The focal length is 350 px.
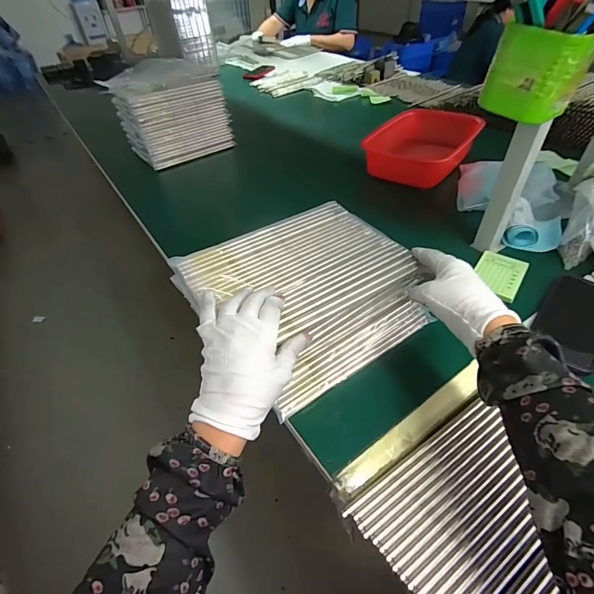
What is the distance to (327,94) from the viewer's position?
1.391 m

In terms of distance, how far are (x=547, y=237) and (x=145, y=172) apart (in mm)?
1215

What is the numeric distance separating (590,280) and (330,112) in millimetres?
1105

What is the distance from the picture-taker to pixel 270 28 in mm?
2221

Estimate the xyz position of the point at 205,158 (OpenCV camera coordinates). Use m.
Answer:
(-0.271, -0.411, 1.063)

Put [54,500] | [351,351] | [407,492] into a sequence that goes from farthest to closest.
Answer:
[54,500] > [351,351] > [407,492]

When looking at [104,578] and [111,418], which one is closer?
[104,578]

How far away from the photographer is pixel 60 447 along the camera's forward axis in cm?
157.7

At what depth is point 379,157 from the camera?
2.702 feet

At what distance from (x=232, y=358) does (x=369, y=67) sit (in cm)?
152.2

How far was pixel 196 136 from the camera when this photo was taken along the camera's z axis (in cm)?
101.5

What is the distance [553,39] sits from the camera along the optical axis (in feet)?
1.136

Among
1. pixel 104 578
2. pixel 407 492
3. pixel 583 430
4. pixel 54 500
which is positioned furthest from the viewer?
pixel 54 500

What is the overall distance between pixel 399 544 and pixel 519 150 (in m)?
0.506

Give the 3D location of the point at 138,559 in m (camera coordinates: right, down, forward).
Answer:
(-0.113, 0.187, 0.251)

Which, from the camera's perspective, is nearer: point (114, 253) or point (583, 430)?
point (583, 430)

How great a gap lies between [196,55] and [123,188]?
35.43 inches

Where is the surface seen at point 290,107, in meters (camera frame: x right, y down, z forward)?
(-0.024, -0.753, 1.417)

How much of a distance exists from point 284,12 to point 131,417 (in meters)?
2.614

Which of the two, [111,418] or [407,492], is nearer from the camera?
[407,492]

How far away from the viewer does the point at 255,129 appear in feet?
3.713

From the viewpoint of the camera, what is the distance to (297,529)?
100.7cm

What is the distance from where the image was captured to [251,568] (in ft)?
3.134
